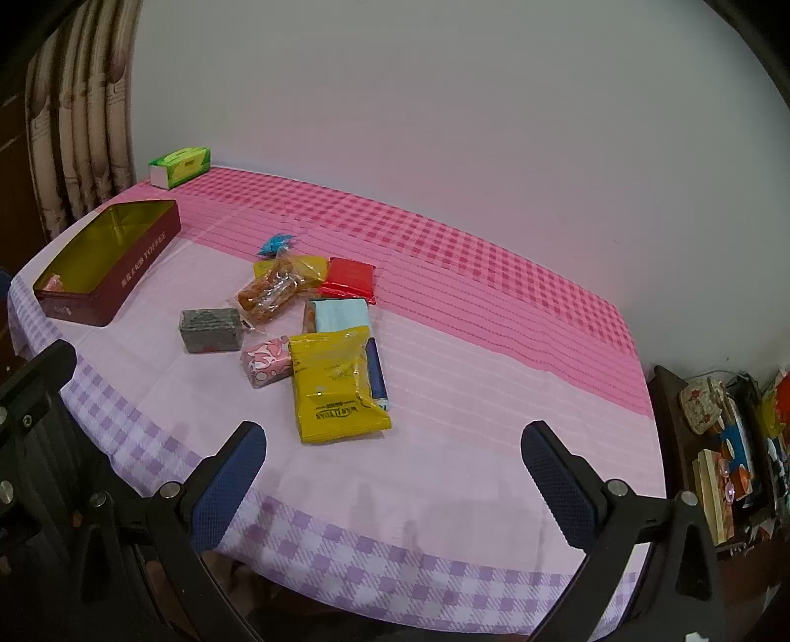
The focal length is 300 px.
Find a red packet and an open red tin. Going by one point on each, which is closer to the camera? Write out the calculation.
Red packet: at (348, 279), depth ~ 33.5 cm
Open red tin: at (140, 267), depth ~ 29.7 cm
Depths: 29.7 < 33.5
Answer: open red tin
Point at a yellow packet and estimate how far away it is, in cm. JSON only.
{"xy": [334, 390], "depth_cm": 23.4}
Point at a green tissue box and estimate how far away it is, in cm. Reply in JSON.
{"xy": [180, 166], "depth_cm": 47.1}
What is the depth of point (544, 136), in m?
0.387
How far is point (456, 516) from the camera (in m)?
0.213
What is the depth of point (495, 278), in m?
0.467
